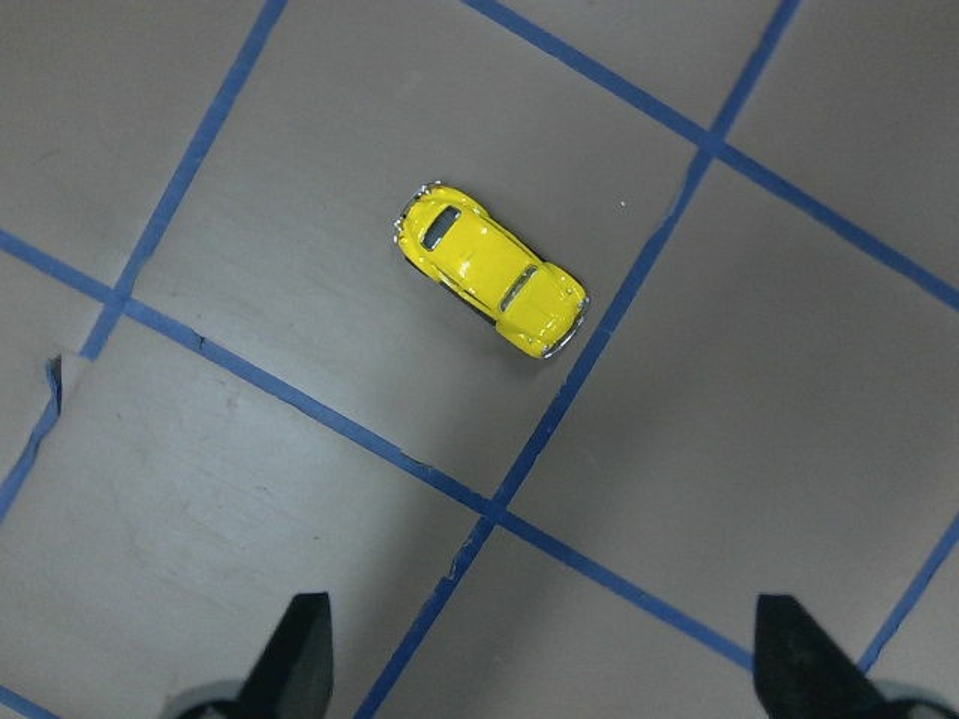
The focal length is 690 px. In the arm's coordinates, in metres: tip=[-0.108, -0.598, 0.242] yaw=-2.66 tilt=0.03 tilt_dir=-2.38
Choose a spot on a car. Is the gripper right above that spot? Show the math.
Car: at (534, 303)
Spot straight below the gripper: (492, 422)
Error right in the picture ≈ 0.021 m
Error up in the picture ≈ 0.069 m
Picture right, in the arm's axes = (cos(yaw), sin(yaw)) = (cos(-2.66), sin(-2.66)) = (-0.886, -0.463)
Picture up, in the arm's axes = (-sin(yaw), cos(yaw)) = (0.463, -0.886)
Move = error right · picture right + error up · picture up = 0.021 · (-0.886, -0.463) + 0.069 · (0.463, -0.886) = (0.013, -0.071) m
New position = tip + move = (-0.108, -0.598) + (0.013, -0.071) = (-0.095, -0.669) m
Length of the move = √(0.013² + (-0.071)²) = 0.072 m
Lined up (within 0.02 m)? 0.072 ≥ 0.02, so no
